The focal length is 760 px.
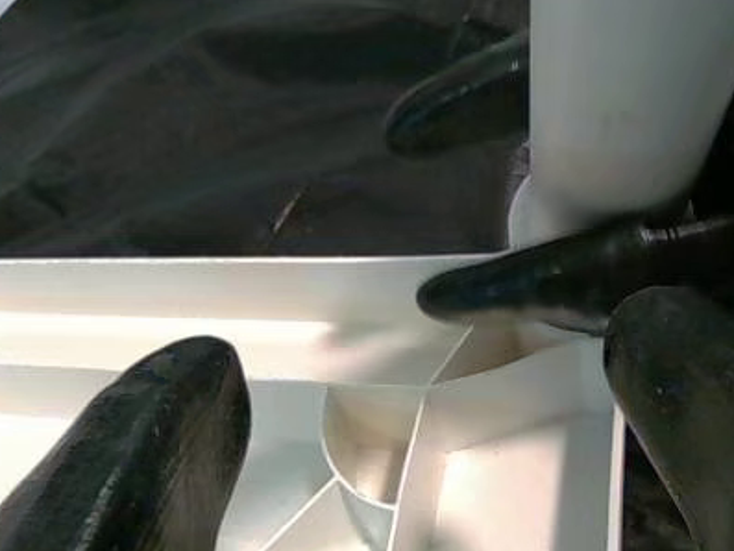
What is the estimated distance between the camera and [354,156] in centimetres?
33.5

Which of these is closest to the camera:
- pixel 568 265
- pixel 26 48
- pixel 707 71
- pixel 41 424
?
pixel 707 71

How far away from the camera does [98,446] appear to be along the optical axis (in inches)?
2.74

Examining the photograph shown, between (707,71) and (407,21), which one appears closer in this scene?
(707,71)

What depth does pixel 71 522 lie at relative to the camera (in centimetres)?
6.2

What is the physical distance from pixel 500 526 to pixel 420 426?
3.3cm

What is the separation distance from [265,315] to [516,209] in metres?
0.10

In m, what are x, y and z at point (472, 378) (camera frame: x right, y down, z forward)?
(0.030, 0.029, 0.212)

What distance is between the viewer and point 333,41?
1.281 feet

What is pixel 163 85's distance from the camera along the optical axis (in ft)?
1.34

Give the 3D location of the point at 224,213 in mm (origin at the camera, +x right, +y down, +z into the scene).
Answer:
(-63, -27, 332)

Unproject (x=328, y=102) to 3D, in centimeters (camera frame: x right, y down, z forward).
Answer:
(-1.9, -8.4, 36.3)

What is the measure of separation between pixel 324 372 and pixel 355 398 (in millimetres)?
29

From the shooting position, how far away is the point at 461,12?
0.37 meters

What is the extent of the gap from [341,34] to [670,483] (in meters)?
0.34

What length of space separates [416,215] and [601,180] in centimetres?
14.2

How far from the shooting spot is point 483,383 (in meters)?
0.21

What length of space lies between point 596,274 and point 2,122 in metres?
0.38

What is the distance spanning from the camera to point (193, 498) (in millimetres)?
78

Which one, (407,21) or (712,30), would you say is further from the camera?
(407,21)

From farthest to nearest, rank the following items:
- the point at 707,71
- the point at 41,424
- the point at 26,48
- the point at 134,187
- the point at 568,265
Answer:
the point at 26,48 → the point at 134,187 → the point at 41,424 → the point at 568,265 → the point at 707,71

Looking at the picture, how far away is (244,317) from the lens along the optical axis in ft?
0.90
